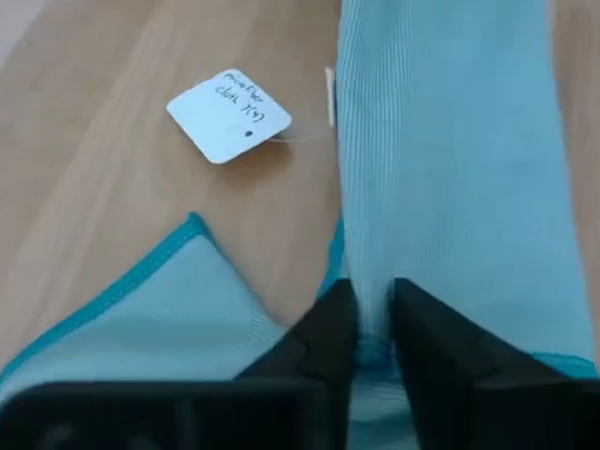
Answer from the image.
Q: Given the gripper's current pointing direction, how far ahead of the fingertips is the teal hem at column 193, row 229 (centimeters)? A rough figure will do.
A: Approx. 4 cm
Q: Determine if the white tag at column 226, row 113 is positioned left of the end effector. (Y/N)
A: Y
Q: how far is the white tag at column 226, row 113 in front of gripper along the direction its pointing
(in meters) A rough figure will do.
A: Approx. 0.07 m
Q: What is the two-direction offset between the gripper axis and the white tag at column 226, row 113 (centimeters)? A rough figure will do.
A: Left: 5 cm, up: 4 cm
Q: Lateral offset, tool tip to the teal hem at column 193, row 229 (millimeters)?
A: Left: 62 mm
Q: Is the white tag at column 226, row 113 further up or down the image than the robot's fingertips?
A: Up
